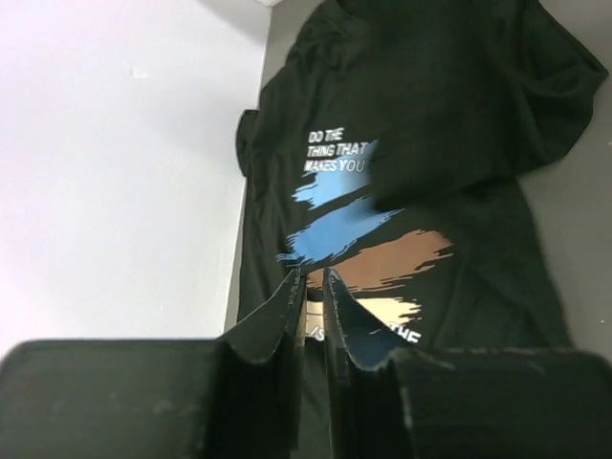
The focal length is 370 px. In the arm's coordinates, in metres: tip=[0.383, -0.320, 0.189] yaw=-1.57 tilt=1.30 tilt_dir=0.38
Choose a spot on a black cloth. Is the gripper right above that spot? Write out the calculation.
Black cloth: at (385, 147)
Spot straight below the gripper: (517, 293)
Gap right in the image ≈ -0.096 m
Gap up in the image ≈ 0.137 m
Image right, in the arm's axes = (cos(yaw), sin(yaw)) = (cos(-1.57), sin(-1.57)) = (0.001, -1.000)
Image up, in the arm's axes = (-sin(yaw), cos(yaw)) = (1.000, 0.001)
Move = gap right × image right + gap up × image up = -0.096 × (0.001, -1.000) + 0.137 × (1.000, 0.001) = (0.137, 0.096) m
Goal = tip + move = (0.383, -0.320) + (0.137, 0.096) = (0.520, -0.224) m
Distance to move = √(0.137² + 0.096²) = 0.167 m
Lined up (within 0.02 m)? 0.167 ≥ 0.02, so no
